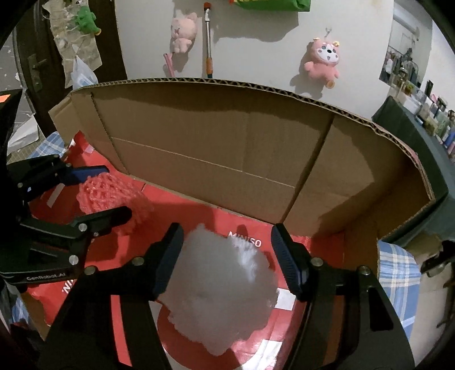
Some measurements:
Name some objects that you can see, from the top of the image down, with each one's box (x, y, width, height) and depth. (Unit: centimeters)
1. pink plush toy: [304, 38, 36, 51]; 54.2 cm
2. cardboard box: [49, 79, 386, 193]; 11.4 cm

